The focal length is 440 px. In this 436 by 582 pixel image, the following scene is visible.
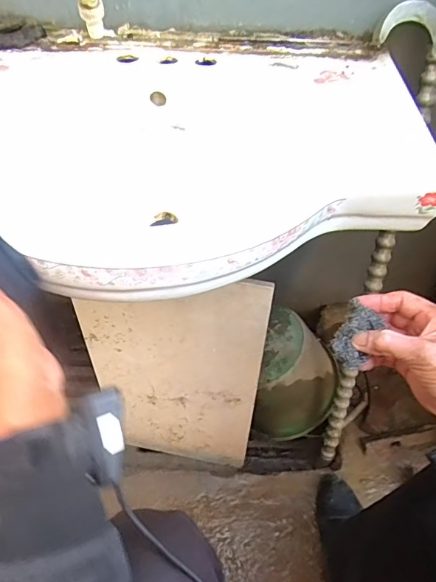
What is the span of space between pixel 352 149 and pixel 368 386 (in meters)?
0.674

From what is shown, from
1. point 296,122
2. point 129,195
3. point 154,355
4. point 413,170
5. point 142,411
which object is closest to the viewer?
point 413,170

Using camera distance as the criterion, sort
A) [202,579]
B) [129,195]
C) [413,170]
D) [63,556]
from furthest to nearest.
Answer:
[129,195] → [413,170] → [202,579] → [63,556]

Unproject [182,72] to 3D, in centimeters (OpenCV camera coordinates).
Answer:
(-4.8, -29.6, 58.8)

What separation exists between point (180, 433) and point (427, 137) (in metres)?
0.715

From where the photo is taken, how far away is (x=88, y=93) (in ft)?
1.895

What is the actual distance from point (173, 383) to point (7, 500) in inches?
20.11

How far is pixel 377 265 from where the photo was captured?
752 millimetres

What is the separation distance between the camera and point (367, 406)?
1028mm

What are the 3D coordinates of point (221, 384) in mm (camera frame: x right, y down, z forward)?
(6, 165, 766)

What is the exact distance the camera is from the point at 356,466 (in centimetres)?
96.2

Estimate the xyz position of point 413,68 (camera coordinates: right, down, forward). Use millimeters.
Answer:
(275, -313, 614)

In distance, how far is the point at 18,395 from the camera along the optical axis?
1.004 ft

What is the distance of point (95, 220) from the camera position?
62.1cm

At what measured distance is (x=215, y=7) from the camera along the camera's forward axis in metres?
0.598

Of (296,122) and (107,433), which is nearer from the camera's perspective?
(107,433)

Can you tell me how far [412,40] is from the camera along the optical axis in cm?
59.5

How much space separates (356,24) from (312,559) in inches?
36.35

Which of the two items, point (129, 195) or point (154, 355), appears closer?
point (129, 195)

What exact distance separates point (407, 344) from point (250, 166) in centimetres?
31.9

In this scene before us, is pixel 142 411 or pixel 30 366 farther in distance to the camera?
pixel 142 411

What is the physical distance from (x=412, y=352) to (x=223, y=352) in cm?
32.7

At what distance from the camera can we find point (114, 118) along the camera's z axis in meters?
0.587
